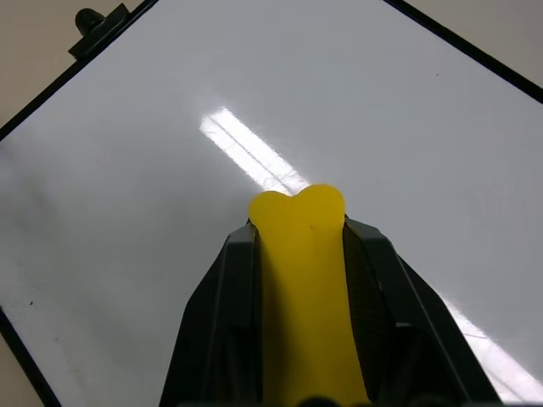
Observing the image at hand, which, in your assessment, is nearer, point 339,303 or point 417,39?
point 339,303

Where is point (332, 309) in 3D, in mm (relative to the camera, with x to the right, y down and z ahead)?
(17, 27, 86)

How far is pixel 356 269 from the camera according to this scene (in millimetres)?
81

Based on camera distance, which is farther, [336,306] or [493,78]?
[493,78]

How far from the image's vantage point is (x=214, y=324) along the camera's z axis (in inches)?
2.45

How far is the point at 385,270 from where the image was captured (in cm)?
7.0

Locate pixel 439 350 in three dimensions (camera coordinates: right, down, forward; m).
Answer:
(0.030, 0.026, 0.058)

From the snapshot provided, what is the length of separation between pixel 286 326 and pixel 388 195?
0.216ft

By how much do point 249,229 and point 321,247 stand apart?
0.067 ft

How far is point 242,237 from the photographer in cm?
8.7

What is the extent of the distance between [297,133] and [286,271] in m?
0.07

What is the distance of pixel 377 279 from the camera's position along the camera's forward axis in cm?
6.8

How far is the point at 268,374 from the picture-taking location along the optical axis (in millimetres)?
83

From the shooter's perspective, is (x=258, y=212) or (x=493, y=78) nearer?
(x=258, y=212)

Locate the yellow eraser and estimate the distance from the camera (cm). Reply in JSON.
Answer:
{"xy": [300, 287], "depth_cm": 8.8}

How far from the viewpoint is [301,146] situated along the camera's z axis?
0.13 meters

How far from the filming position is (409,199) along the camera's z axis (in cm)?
12.3
